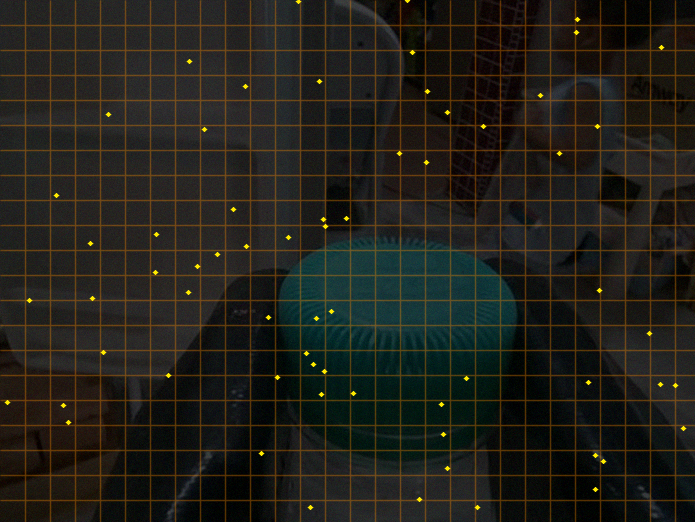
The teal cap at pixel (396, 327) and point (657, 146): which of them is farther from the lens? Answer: Point (657, 146)
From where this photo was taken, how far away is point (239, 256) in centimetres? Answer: 74.3 centimeters
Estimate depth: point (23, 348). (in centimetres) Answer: 76.9 centimeters
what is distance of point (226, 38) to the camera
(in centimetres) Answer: 60.3 centimeters
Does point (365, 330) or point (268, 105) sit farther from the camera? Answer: Point (268, 105)
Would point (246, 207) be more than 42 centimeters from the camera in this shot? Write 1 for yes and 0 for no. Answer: 1
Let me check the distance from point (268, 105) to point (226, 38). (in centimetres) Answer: 8.9 centimeters
